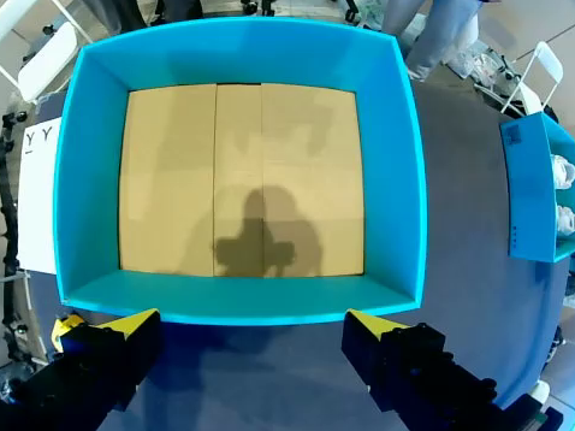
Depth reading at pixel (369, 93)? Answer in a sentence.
The depth is 31.0 centimetres.
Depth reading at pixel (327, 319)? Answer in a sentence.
The depth is 20.9 centimetres.
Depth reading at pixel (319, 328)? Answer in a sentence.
The depth is 35.2 centimetres.
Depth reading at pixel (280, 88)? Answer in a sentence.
The depth is 34.1 centimetres.
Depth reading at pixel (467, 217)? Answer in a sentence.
The depth is 39.4 centimetres.
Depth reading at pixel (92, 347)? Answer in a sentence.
The depth is 4.8 centimetres.
